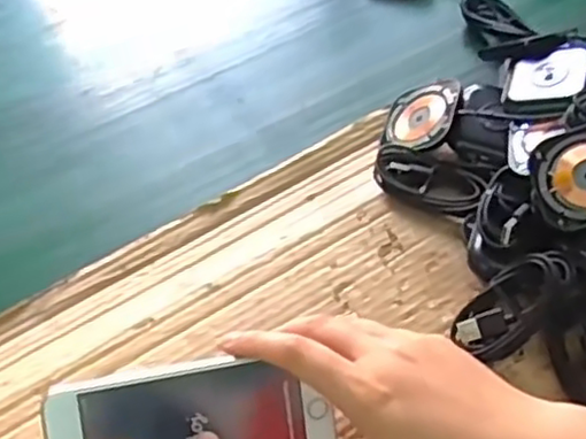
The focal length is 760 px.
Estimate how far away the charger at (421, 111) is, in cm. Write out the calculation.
Opposite edges: (382, 144), (458, 82)
Physical size ~ 6.8 cm
Size in pixels = sqrt((458 - 382)**2 + (144 - 82)**2) = 98 px
Distance = focal length * physical size / size in pixels = 760 * 6.8 / 98 = 52.7 cm
